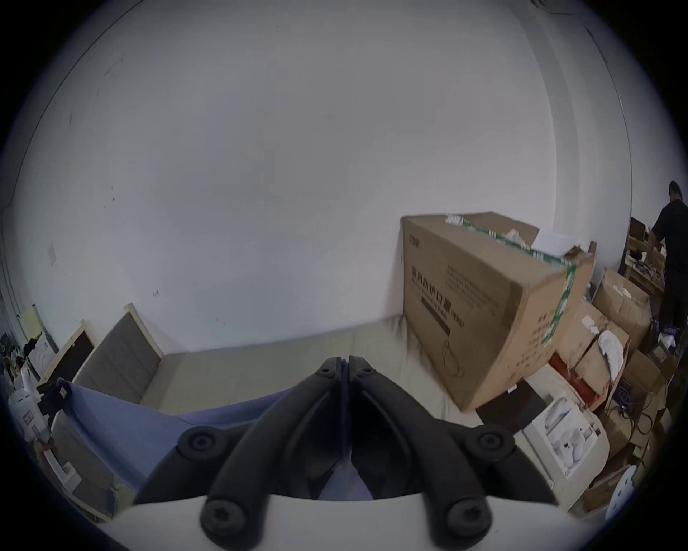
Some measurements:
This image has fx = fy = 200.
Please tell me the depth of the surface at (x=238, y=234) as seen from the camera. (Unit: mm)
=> Approx. 734 mm.
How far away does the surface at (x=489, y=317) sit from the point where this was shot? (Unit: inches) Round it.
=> Approx. 15 in.
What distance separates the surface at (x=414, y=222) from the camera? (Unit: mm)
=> Approx. 738 mm.
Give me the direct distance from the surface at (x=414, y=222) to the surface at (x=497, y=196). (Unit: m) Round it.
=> Approx. 0.56 m.
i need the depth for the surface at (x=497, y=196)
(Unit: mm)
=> Approx. 803 mm.
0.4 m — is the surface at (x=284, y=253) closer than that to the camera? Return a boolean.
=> False
